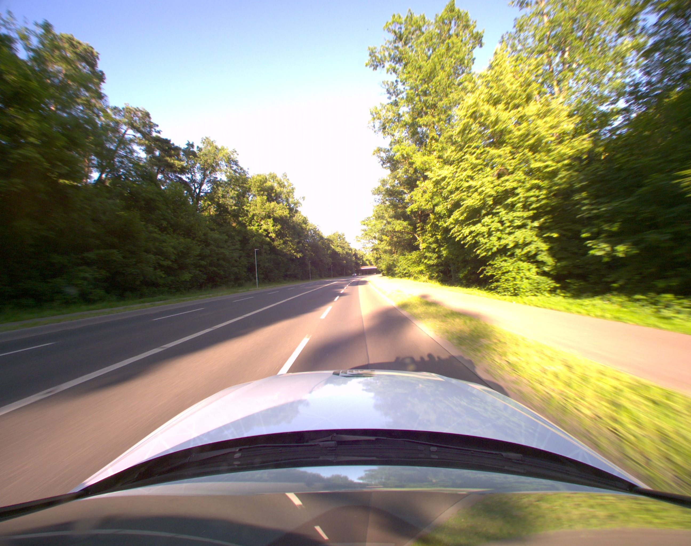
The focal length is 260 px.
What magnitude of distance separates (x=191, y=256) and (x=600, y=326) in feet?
88.5

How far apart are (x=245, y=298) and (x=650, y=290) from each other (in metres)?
18.5

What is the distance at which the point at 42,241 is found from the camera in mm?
14652

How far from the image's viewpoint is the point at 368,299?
1555 centimetres

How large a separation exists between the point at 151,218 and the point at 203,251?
21.8 feet

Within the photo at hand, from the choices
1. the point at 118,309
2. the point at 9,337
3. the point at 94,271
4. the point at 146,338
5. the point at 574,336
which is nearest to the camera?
the point at 574,336

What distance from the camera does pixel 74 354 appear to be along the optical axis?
525 centimetres

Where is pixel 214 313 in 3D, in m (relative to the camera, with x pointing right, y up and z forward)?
(-5.66, -1.71, 10.77)

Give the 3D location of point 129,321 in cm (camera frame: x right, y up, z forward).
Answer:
(-786, -175, 921)

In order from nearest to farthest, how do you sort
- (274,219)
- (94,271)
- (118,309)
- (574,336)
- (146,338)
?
(574,336) → (146,338) → (118,309) → (94,271) → (274,219)

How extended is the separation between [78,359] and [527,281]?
15.1 meters

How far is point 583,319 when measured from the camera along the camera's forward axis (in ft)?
23.9

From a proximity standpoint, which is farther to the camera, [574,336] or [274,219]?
[274,219]

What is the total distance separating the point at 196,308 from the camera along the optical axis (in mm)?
12625

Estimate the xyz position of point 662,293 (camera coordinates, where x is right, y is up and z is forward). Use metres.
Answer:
(9.41, -0.64, 7.81)

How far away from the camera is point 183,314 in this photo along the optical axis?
1028 cm

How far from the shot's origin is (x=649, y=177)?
7.68m

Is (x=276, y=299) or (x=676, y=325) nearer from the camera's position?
(x=676, y=325)

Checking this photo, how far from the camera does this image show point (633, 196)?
7.69 metres

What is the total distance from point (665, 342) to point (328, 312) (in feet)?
29.0

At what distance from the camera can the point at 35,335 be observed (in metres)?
7.08

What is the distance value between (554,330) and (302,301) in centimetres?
1165
